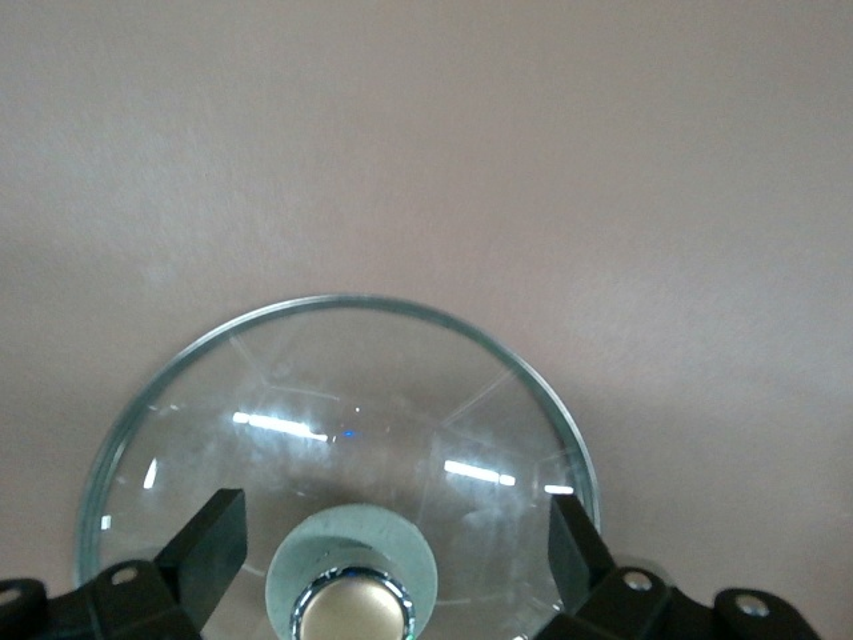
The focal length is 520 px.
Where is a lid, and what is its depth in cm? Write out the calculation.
Location: (377, 406)
Endpoints: (93, 468), (591, 468)
Apparent span = 591 - 93 = 498 px
Actual span ~ 23.3 cm
Depth = focal length * actual span / apparent span = 520 * 23.3 / 498 = 24.3 cm
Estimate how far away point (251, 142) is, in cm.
23.4
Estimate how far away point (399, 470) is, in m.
0.25
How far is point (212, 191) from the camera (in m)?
0.23
